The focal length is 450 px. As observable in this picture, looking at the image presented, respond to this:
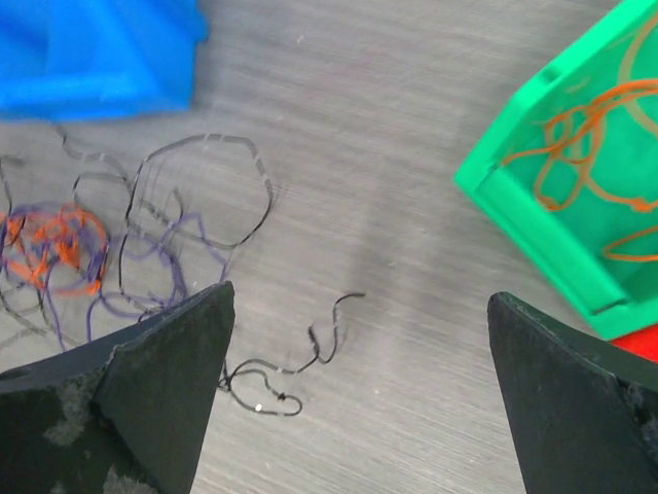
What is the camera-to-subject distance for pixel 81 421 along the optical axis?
0.246 feet

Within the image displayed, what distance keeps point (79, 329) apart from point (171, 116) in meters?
0.171

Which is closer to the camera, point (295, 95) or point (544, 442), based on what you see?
point (544, 442)

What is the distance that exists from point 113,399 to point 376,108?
0.249 m

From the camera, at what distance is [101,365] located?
0.278 feet

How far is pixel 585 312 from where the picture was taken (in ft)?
0.715

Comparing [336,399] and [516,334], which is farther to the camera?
[336,399]

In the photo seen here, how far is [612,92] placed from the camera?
245mm

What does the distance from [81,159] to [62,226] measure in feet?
0.175

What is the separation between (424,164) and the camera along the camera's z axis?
28.0 cm

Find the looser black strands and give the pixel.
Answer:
(200,137)

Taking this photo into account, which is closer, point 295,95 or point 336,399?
point 336,399

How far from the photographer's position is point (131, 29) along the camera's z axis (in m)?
0.252

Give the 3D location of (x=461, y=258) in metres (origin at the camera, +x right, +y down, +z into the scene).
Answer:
(0.082, 0.007, 0.270)

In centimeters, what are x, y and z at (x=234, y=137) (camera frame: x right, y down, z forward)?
(-6.5, -7.7, 31.8)

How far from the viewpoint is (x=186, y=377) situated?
0.116 m

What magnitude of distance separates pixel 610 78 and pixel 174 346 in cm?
27.1

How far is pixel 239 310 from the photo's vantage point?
1.015ft
